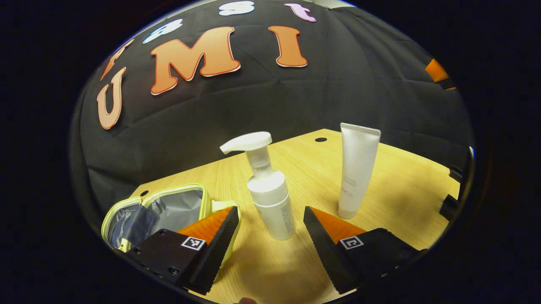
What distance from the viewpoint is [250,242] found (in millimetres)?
187

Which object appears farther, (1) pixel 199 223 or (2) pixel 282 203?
(2) pixel 282 203

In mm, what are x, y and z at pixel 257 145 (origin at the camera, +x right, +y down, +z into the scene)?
(-10, -8, 111)

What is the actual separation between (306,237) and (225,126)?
546mm

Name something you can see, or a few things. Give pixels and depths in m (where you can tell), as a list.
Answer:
- white pump bottle (270,198): 0.133 m
- white tube (357,169): 0.140 m
- small pale-yellow suitcase (160,209): 0.269 m
- wooden table (393,198)

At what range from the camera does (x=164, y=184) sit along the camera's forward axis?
472 millimetres

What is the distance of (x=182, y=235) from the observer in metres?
0.064

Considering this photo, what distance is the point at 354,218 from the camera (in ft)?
0.574

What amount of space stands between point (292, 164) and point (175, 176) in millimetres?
560

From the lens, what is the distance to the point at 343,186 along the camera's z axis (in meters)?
0.168

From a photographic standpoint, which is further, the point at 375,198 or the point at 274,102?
the point at 274,102

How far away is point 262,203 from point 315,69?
728 millimetres

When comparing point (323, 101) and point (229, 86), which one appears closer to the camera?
point (229, 86)

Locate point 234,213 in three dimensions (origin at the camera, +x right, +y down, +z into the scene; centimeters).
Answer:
(-3.8, 7.1, 13.0)

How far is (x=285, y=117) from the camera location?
0.627 metres

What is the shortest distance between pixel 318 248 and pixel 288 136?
0.635 meters

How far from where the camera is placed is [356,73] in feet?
1.797

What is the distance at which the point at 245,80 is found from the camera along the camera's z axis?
481 millimetres
